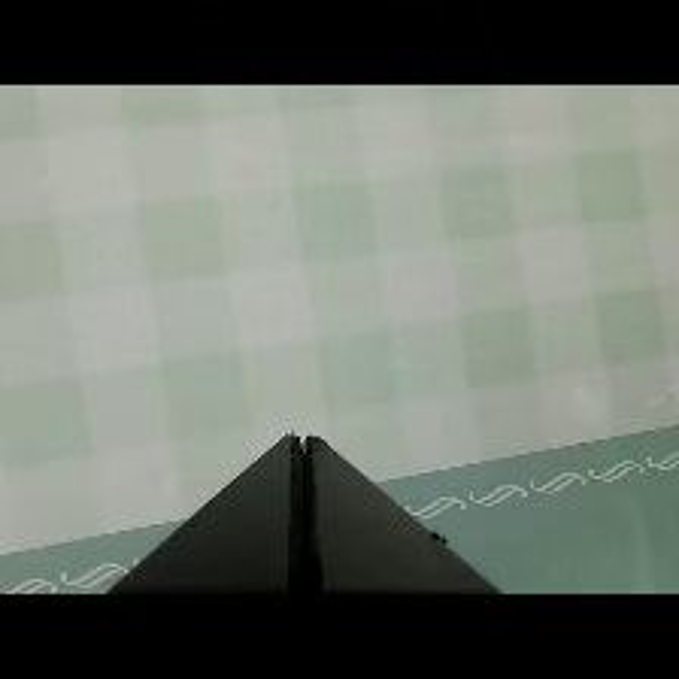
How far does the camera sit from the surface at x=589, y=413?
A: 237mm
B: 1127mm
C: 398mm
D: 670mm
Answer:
C
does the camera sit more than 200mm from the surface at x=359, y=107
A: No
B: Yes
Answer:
B
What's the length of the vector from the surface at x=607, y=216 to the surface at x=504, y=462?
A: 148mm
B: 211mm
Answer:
A
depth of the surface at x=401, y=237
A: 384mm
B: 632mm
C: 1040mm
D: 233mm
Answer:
A
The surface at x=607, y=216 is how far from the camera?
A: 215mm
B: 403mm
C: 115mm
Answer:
B
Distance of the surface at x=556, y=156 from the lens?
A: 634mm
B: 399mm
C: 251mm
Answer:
B
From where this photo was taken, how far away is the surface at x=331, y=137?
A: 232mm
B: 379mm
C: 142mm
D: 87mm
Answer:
B
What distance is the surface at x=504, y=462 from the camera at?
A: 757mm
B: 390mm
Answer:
B
